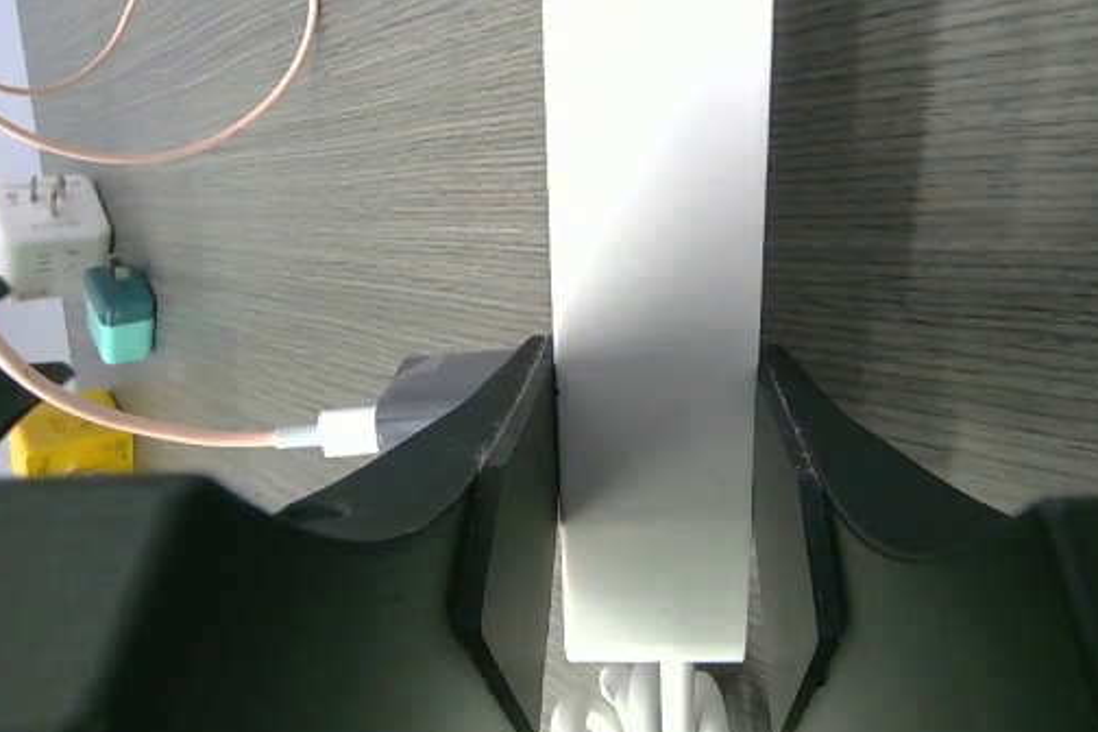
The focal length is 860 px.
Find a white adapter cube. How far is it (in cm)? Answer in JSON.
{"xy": [46, 225], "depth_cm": 50.8}
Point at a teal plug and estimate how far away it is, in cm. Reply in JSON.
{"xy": [118, 290], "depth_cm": 47.9}
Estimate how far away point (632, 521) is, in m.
0.14
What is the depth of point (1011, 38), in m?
0.13
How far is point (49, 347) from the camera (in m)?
0.71
